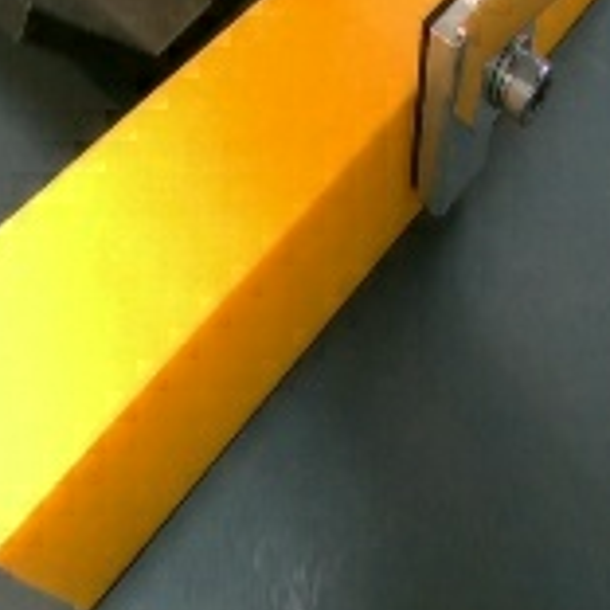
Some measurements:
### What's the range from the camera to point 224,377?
approx. 11.2cm

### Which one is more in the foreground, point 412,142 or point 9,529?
point 9,529

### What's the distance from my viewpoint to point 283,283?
approx. 11.1cm

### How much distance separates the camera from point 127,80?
approx. 15.9cm

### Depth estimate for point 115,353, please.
approx. 9.7cm

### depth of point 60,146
approx. 16.2cm

